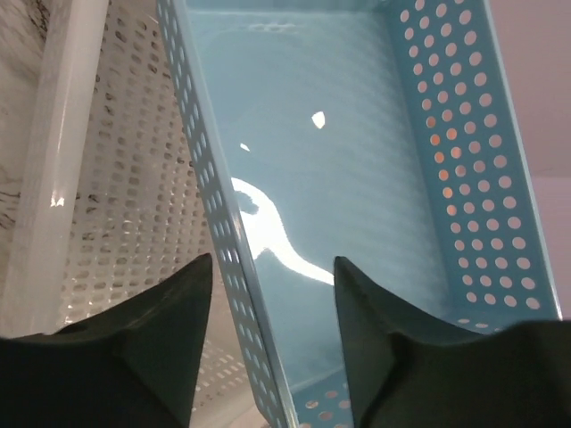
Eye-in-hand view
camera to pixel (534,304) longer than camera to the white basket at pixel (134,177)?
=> no
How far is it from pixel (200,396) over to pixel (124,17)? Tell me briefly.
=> Straight-line distance, pixel (200,396) to pixel (124,17): 30.3 centimetres.
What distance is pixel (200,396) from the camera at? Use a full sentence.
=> Pixel (200,396) has a depth from the camera of 27.3 centimetres.
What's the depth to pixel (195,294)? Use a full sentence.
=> Pixel (195,294) has a depth from the camera of 11.9 centimetres.
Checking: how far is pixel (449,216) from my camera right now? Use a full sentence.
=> In camera coordinates, pixel (449,216) has a depth of 27.8 centimetres.
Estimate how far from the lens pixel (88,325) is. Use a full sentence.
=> Seen from the camera, pixel (88,325) lies at a depth of 7.6 centimetres.
